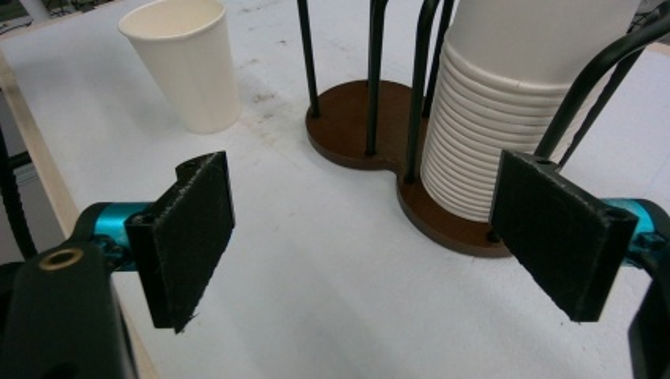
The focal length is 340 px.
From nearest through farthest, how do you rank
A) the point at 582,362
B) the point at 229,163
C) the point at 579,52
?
the point at 579,52 → the point at 582,362 → the point at 229,163

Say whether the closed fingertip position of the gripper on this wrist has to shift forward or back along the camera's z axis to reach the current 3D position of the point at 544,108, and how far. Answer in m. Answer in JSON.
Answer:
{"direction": "forward", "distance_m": 0.031}

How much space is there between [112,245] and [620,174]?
11.89 inches

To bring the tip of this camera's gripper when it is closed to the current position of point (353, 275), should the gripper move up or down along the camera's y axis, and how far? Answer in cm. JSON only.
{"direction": "down", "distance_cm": 4.5}

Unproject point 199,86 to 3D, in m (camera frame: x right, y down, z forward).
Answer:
(-0.103, -0.078, 0.261)

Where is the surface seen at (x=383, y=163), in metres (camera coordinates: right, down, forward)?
(0.035, -0.019, 0.252)

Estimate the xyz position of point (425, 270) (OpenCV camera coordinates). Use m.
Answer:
(0.054, 0.048, 0.202)

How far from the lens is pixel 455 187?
19.9 cm

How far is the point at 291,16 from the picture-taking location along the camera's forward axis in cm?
45.3

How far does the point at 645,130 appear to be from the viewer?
269 millimetres

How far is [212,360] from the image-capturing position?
17.6 cm

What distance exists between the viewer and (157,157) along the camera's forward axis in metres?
0.284

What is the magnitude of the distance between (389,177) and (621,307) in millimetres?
151

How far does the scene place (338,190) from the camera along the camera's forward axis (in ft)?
0.810

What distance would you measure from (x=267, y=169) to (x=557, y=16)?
0.656 feet

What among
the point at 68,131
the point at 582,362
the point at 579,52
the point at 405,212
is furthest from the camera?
the point at 68,131

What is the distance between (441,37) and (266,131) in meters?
0.156

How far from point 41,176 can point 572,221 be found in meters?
0.358

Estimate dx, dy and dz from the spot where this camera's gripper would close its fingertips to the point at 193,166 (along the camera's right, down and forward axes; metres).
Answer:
(-0.047, -0.013, -0.021)

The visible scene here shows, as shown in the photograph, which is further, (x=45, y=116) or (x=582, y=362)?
(x=45, y=116)

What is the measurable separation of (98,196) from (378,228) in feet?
0.693

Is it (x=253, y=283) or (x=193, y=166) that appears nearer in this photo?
(x=193, y=166)

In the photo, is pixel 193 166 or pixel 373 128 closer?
pixel 193 166

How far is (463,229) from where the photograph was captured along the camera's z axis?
205mm

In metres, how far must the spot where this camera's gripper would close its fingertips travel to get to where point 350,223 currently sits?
0.117

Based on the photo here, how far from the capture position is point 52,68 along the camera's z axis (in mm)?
400

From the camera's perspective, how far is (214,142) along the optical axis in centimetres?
29.2
